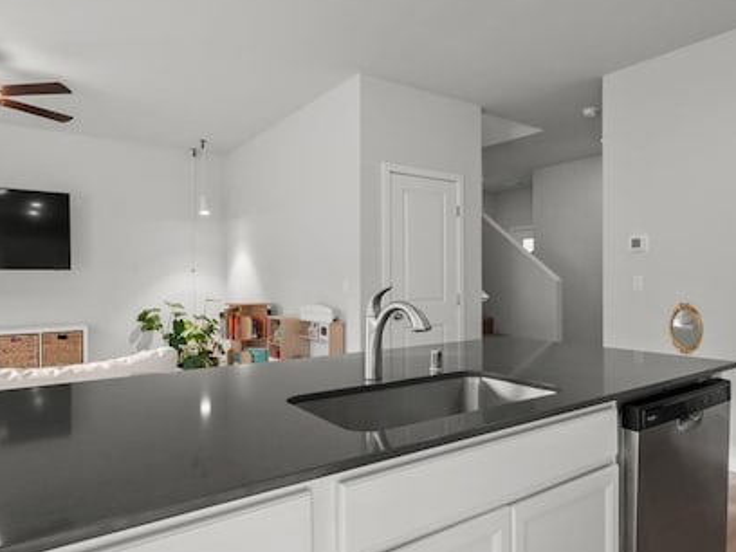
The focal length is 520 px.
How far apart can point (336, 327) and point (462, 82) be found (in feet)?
7.19

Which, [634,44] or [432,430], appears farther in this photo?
[634,44]

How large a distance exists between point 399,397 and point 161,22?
9.47ft

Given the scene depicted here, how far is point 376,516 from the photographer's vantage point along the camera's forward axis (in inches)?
37.0

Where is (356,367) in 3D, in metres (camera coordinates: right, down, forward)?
(-0.03, 0.30, 1.75)

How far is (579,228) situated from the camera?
6.82 m

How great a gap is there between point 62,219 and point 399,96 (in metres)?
3.95

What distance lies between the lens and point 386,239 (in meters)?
4.04

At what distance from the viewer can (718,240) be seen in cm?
310

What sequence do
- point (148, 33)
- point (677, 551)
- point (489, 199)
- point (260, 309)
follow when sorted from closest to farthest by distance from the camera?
point (677, 551)
point (148, 33)
point (260, 309)
point (489, 199)

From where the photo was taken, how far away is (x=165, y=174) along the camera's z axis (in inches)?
259

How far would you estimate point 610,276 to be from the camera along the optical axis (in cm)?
376

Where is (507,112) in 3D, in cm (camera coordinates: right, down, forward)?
(134, -155, 480)

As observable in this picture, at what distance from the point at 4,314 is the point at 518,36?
18.4 feet

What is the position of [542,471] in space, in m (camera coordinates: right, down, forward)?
(0.41, 0.45, 1.18)

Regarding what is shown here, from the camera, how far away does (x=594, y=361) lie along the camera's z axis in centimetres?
174

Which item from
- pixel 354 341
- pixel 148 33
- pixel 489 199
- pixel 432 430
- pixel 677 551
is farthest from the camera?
pixel 489 199

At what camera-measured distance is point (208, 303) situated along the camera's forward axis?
671cm

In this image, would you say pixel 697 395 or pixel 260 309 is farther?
pixel 260 309

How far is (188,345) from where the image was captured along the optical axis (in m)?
4.82

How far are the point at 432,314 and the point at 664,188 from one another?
6.44 ft

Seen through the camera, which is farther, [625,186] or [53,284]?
[53,284]

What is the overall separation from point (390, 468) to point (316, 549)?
7.1 inches
